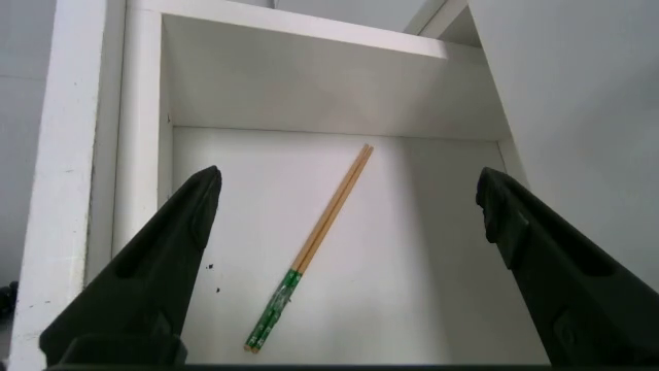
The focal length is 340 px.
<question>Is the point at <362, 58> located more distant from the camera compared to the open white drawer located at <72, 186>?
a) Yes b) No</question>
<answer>a</answer>
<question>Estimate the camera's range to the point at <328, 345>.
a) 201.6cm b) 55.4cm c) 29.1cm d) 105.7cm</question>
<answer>c</answer>
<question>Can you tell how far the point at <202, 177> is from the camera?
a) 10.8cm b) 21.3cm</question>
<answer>a</answer>
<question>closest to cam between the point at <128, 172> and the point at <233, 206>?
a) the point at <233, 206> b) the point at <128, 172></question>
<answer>b</answer>
